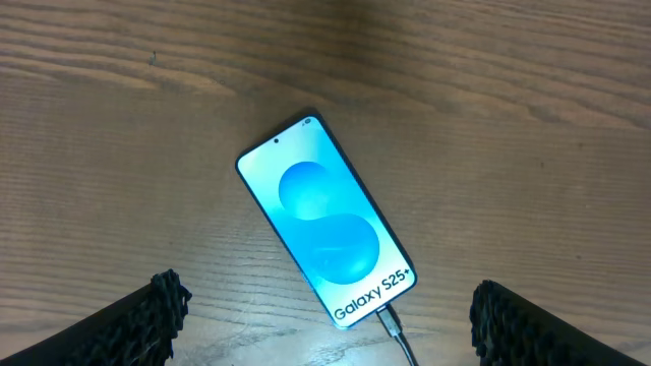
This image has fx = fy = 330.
Side to side, the width of the phone is about 7.5 cm.
The estimated length of the phone is 15.7 cm.
Along the camera's viewing axis, the phone is 25.1 cm out.
